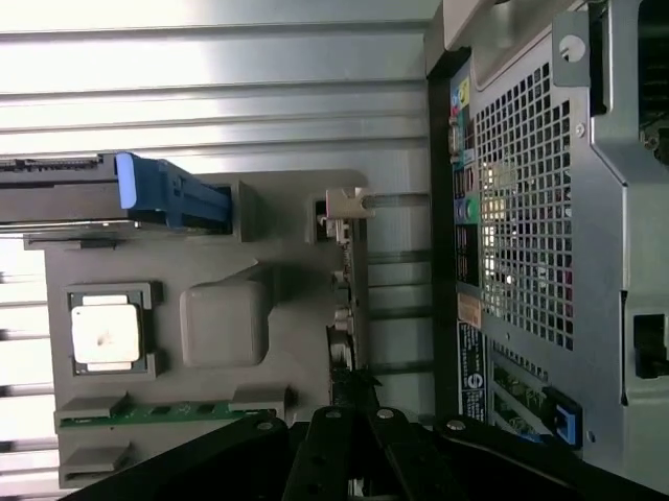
**Question:** In this picture, how far from the camera is the point at (148, 258)?
**Answer:** 27.7cm.

**Question:** Is the point at (99, 413) less than 51cm away from where the picture was taken? True or false?
**Answer:** True.

**Question:** For this image, is the point at (208, 314) less than 25cm away from the camera? True or false?
**Answer:** True.

**Question:** what is distance between the point at (370, 313) and the point at (99, 413)
**Answer:** Looks like 18.7cm.

**Question:** how far away is the point at (169, 308) from the camera in this shot
**Answer:** The point at (169, 308) sits about 28.0cm away.

**Question:** Is the point at (429, 125) or the point at (556, 310) the nearer one?
**Answer:** The nearer one is the point at (556, 310).

**Question:** Kindly provide the distance between the point at (556, 310) and the point at (429, 125).
**Answer:** Around 15.2cm, point to point.

**Question:** does the point at (370, 313) exceed 66cm in distance from the camera
True or false?
**Answer:** False.

